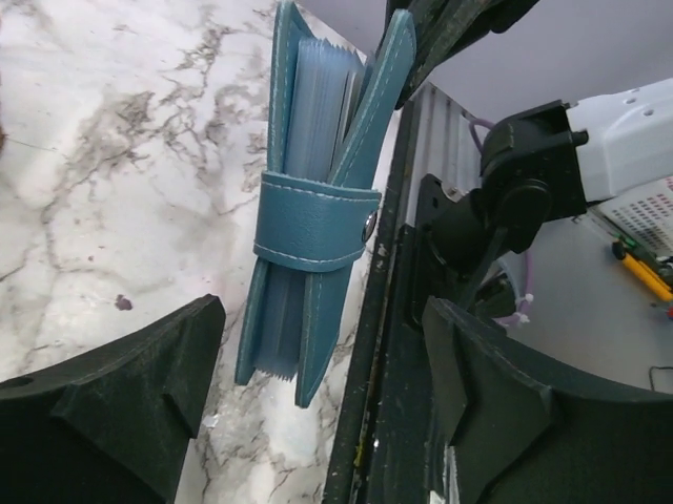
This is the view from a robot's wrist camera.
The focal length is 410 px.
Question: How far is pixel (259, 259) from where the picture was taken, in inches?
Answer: 4.2 in.

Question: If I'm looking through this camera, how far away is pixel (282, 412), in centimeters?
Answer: 23.3 cm.

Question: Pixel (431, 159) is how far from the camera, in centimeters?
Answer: 49.0 cm.

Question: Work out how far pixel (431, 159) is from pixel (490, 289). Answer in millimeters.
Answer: 175 mm.

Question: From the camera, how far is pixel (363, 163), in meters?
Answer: 0.105 m.

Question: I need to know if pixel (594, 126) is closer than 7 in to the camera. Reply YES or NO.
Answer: NO.

